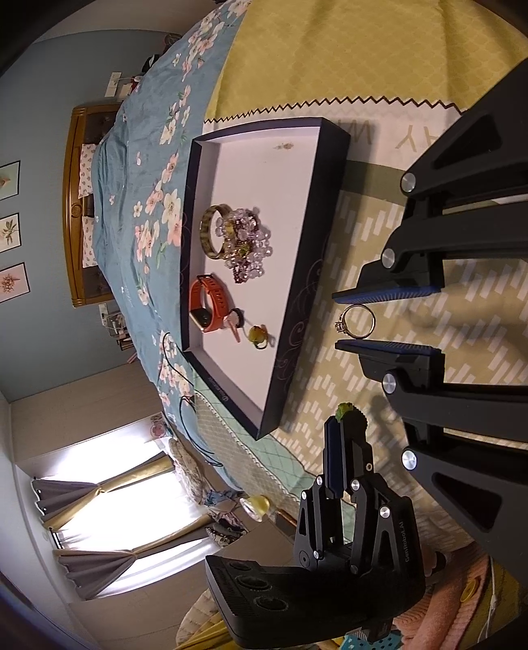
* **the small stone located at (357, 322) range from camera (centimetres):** 17
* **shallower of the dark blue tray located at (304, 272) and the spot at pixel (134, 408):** dark blue tray located at (304, 272)
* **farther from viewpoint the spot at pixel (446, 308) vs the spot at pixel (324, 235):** spot at pixel (324, 235)
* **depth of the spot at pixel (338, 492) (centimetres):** 14
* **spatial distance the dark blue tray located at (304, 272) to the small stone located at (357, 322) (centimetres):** 5
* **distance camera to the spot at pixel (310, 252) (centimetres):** 16
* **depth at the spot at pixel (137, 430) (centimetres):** 209
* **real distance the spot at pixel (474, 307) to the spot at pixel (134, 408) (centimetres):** 276
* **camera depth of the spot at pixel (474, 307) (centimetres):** 11
